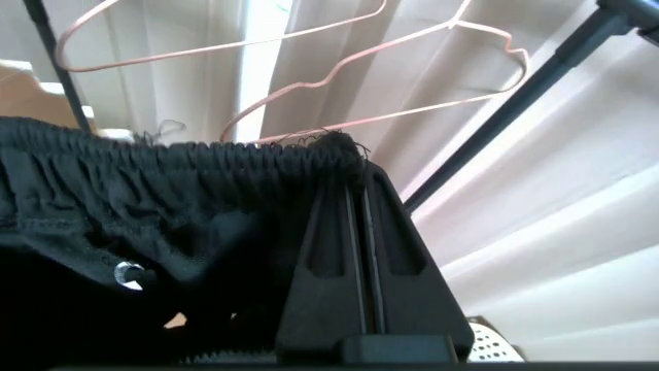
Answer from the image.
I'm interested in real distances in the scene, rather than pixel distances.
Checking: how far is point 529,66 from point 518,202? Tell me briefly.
Going straight from point 529,66 to point 518,202 covers 0.30 m.
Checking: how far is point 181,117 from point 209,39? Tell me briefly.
Going straight from point 181,117 to point 209,39 covers 0.31 m.
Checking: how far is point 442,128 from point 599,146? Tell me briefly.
Going straight from point 442,128 to point 599,146 covers 0.24 m.
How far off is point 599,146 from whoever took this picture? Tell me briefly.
The distance from the camera to point 599,146 is 0.51 m.
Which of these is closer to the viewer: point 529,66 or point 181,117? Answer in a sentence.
Out of point 529,66 and point 181,117, closest to the camera is point 529,66.
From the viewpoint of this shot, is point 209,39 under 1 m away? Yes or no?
Yes
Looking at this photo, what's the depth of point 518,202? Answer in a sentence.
In this image, the depth of point 518,202 is roughly 0.65 m.
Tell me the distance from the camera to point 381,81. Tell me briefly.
From the lens, point 381,81 is about 0.60 m away.
